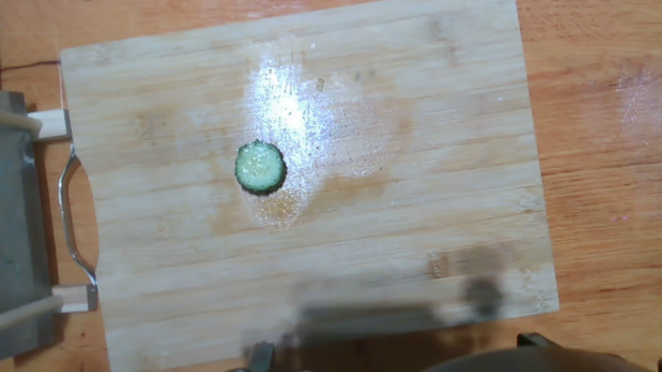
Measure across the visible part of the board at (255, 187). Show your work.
True size ≈ 32.3 cm
Edge pixels: (96, 212), (534, 145)
Size in pixels = √((534 − 96)² + (212 − 145)²) = 443 px
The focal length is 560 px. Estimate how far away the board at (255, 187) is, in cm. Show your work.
Distance = focal length × true size / size in pixels = 560 × 32.3 / 443 = 40.8 cm
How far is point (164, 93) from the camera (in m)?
0.41
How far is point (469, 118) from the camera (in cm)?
40.6
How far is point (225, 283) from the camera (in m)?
0.41
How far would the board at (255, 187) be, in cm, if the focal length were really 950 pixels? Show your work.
Distance = focal length × true size / size in pixels = 950 × 32.3 / 443 = 69.3 cm
